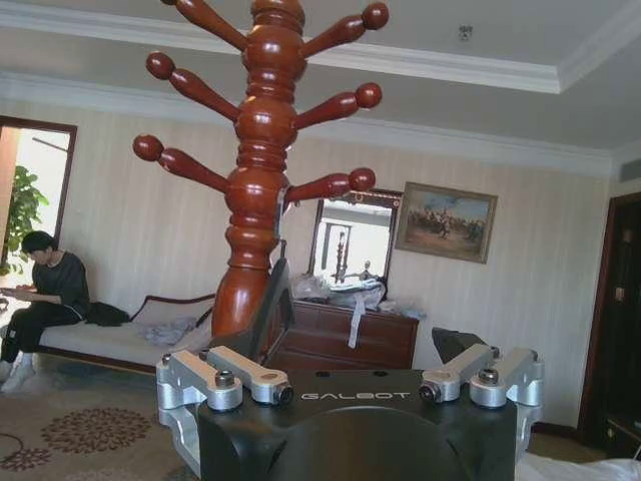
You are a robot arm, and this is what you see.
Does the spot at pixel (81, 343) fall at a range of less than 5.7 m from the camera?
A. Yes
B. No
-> A
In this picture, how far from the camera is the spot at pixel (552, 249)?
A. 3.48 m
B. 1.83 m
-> A
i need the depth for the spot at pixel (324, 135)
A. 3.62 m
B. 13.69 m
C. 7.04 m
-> A
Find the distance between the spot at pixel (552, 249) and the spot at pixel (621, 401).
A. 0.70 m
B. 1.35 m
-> B
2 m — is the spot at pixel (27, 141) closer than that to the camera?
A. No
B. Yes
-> A
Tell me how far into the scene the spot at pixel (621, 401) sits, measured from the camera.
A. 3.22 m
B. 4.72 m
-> A
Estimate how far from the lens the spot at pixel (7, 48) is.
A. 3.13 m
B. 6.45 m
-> A
